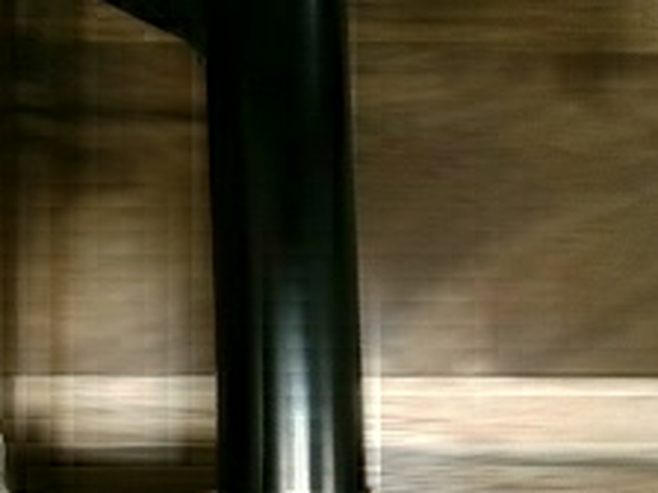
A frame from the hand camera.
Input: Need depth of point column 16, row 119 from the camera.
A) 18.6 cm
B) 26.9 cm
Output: A
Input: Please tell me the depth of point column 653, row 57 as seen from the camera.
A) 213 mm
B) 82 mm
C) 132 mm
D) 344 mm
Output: A
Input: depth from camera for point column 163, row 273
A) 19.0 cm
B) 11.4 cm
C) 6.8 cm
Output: A
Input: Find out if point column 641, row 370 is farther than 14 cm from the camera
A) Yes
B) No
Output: A
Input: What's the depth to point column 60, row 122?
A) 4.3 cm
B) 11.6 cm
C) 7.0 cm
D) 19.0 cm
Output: D
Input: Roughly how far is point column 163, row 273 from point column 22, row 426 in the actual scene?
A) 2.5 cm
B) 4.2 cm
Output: B
